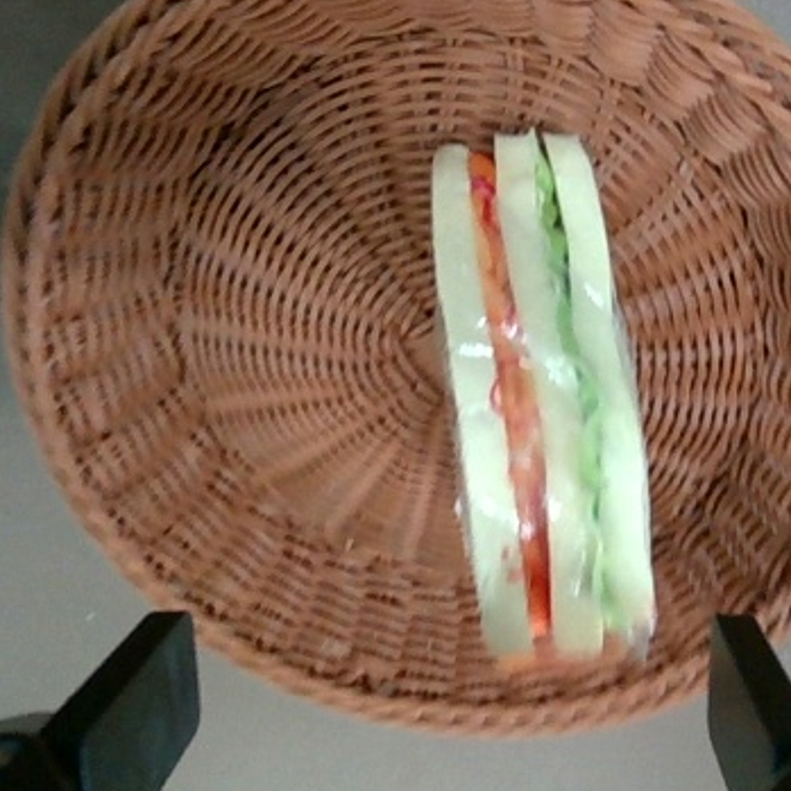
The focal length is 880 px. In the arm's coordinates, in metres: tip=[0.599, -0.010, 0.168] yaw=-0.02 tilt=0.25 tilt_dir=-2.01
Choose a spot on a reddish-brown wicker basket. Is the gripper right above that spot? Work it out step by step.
Reddish-brown wicker basket: at (202, 266)
Spot straight below the gripper: (508, 427)
Error right in the picture ≈ -0.120 m
Error up in the picture ≈ 0.016 m
Picture right, in the arm's axes = (cos(yaw), sin(yaw)) = (cos(-0.02), sin(-0.02)) = (1.000, -0.020)
Picture up, in the arm's axes = (-sin(yaw), cos(yaw)) = (0.020, 1.000)
Move = error right × picture right + error up × picture up = -0.120 × (1.000, -0.020) + 0.016 × (0.020, 1.000) = (-0.120, 0.018) m
Target = tip + move = (0.599, -0.010) + (-0.120, 0.018) = (0.479, 0.008) m
Distance to move = √((-0.120)² + 0.018²) = 0.121 m
Lined up (within 0.02 m)? 0.121 ≥ 0.02, so no
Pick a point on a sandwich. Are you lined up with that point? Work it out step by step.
Sandwich: at (538, 404)
Spot straight below the gripper: (508, 427)
Error right in the picture ≈ 0.007 m
Error up in the picture ≈ 0.004 m
Picture right, in the arm's axes = (cos(yaw), sin(yaw)) = (cos(-0.02), sin(-0.02)) = (1.000, -0.020)
Picture up, in the arm's axes = (-sin(yaw), cos(yaw)) = (0.020, 1.000)
Move = error right × picture right + error up × picture up = 0.007 × (1.000, -0.020) + 0.004 × (0.020, 1.000) = (0.007, 0.004) m
Target = tip + move = (0.599, -0.010) + (0.007, 0.004) = (0.606, -0.006) m
Distance to move = √(0.007² + 0.004²) = 0.008 m
Lined up (within 0.02 m)? 0.008 < 0.02, so yes
